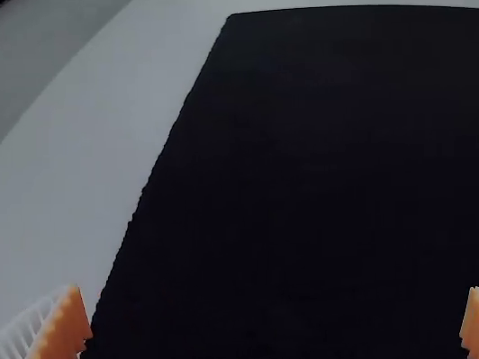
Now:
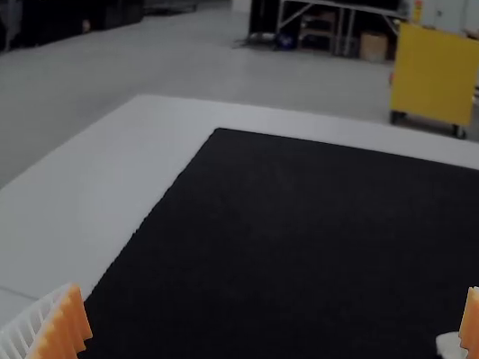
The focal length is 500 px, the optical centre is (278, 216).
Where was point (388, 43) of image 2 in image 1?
out of view
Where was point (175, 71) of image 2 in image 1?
out of view
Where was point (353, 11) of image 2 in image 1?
out of view
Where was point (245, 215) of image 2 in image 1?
[291, 143]
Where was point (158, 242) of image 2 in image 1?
[165, 229]
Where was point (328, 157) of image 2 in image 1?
[384, 25]
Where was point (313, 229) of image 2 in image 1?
[399, 147]
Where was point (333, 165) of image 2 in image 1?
[394, 34]
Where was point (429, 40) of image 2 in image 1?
out of view
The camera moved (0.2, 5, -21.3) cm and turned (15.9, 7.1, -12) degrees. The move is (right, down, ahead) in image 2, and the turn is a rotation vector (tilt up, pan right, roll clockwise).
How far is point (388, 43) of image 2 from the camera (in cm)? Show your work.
In image 1: out of view, so can't triangulate
Depth by eye ~ 686.7 cm
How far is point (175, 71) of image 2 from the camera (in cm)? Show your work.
In image 1: out of view, so can't triangulate
Depth by eye ~ 482.6 cm
